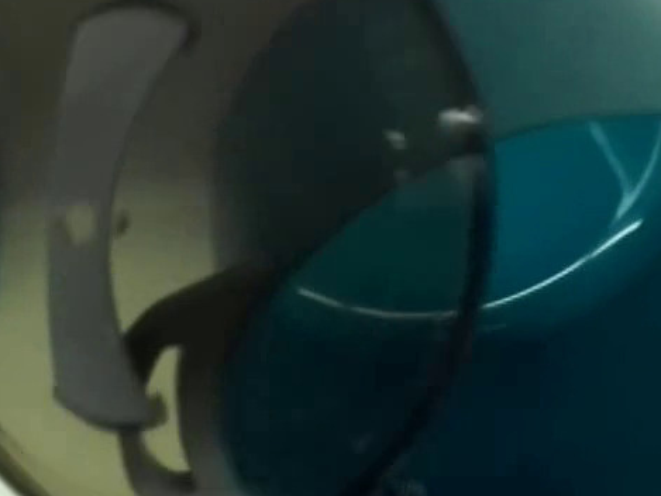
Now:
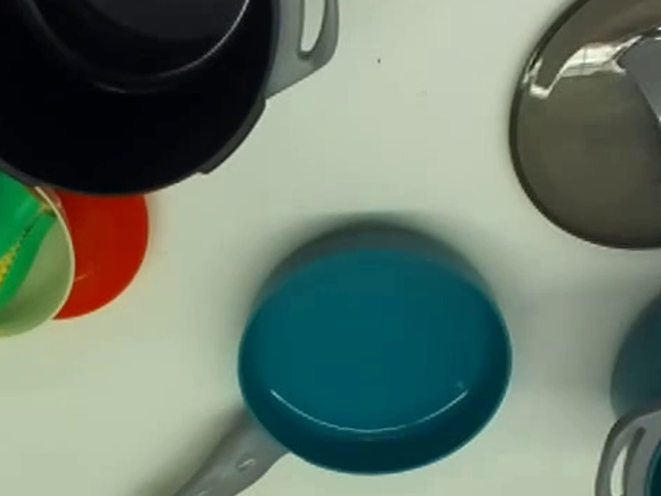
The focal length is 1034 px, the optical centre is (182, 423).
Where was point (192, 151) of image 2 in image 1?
out of view
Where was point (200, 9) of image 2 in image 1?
out of view
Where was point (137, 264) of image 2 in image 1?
out of view
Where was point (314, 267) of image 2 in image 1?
out of view
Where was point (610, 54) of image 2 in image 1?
out of view
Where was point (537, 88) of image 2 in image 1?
out of view
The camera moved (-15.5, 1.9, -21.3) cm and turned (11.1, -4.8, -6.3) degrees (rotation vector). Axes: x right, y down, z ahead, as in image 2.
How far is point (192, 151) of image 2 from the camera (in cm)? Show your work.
Same point in image 1: out of view, so can't triangulate
Depth by eye ≈ 34.3 cm
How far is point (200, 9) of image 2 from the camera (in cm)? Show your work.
Same point in image 1: out of view, so can't triangulate
Depth by eye ≈ 37.8 cm
